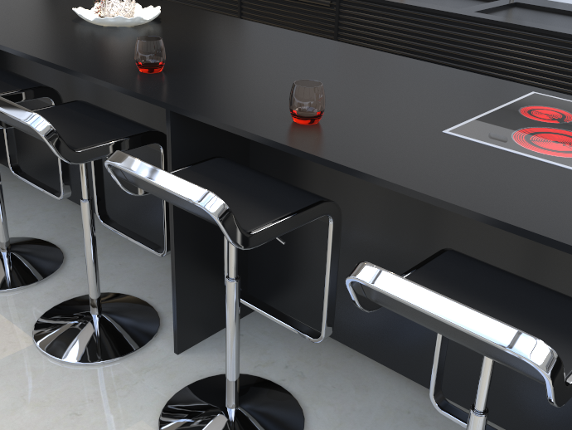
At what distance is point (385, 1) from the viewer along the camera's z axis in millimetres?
3761

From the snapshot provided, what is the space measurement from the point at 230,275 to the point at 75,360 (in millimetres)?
754

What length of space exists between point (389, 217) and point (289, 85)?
0.54m

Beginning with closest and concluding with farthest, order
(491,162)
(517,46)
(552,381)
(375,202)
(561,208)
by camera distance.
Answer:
(552,381), (561,208), (491,162), (375,202), (517,46)

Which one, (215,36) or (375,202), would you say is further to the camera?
(215,36)

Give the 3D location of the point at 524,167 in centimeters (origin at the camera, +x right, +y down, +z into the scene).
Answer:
(57, -11, 173)

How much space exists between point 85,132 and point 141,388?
0.79 meters

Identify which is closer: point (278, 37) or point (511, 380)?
point (511, 380)

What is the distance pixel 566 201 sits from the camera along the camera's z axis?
1.56 m

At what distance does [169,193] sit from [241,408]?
29.6 inches

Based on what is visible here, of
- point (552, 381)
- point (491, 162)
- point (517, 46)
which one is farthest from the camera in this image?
point (517, 46)

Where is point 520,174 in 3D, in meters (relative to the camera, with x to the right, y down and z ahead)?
(0.54, -0.09, 1.69)

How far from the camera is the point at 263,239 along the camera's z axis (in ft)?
5.44

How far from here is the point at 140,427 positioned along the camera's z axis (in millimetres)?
2126

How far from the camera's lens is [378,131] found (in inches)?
75.6

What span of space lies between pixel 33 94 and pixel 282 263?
103 centimetres

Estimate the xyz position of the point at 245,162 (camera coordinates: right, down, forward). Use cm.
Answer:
(-13, -17, 238)

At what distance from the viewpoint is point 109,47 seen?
2.61 meters

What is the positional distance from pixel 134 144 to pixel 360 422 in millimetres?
1049

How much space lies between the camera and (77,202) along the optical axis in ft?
10.5

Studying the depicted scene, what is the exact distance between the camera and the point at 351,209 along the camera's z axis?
216cm

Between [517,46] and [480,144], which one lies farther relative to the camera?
[517,46]

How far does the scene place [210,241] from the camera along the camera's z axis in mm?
2375
